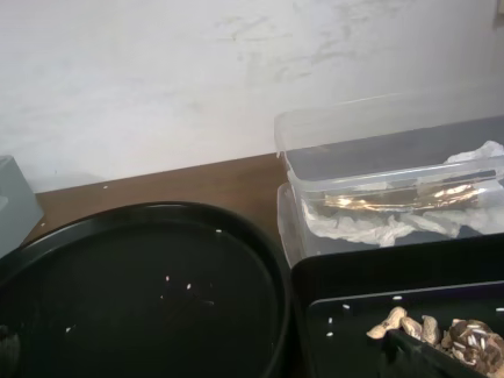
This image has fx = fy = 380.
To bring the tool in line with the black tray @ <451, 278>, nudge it right.
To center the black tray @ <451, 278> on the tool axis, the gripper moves 203 mm right and 105 mm down.
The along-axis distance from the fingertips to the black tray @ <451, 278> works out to 180 mm.
